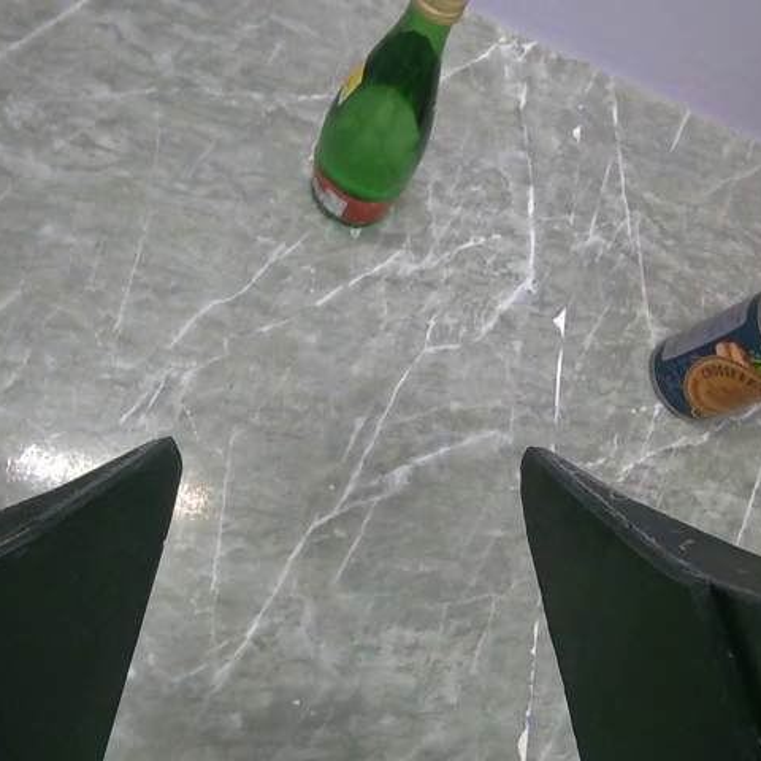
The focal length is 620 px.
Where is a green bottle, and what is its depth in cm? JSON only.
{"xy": [379, 119], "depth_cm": 36.6}
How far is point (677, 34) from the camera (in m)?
0.560
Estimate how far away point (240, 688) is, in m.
0.347
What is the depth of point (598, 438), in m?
0.469
